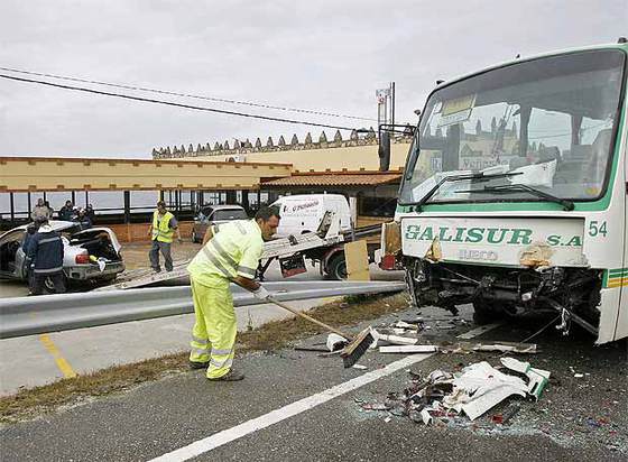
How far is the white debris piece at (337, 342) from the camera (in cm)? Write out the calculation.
Edges: (326, 342), (349, 342)
Actual size ≈ 23.4 cm
Size in pixels = 349 - 326 = 23 px
Focal length ≈ 550 px
Distance = focal length * actual size / size in pixels = 550 * 23.4 / 23 = 559.6 cm
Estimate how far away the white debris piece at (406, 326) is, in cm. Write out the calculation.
Edges: (394, 323), (418, 328)
Actual size ≈ 28.8 cm
Size in pixels = sqrt((418 - 394)^2 + (328 - 323)^2) = 25 px
Distance = focal length * actual size / size in pixels = 550 * 28.8 / 25 = 633.6 cm
